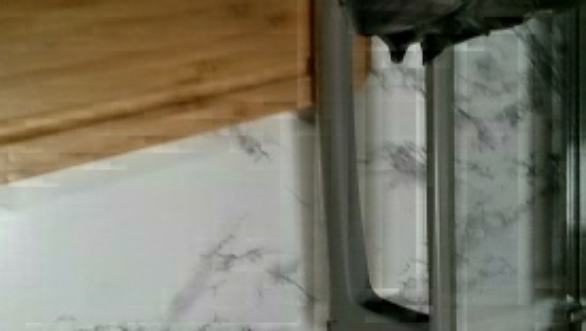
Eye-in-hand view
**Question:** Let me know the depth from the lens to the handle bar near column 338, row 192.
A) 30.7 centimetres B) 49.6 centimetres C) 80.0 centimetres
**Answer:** A

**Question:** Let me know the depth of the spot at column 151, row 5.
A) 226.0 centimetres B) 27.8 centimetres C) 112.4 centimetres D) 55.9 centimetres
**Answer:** B

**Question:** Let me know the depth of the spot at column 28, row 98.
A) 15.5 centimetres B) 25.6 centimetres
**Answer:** B

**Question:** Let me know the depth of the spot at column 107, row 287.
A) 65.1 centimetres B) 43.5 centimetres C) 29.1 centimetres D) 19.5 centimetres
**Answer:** C

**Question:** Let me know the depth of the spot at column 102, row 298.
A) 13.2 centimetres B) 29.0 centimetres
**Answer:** B

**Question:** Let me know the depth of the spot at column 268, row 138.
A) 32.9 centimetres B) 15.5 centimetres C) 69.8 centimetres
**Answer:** A

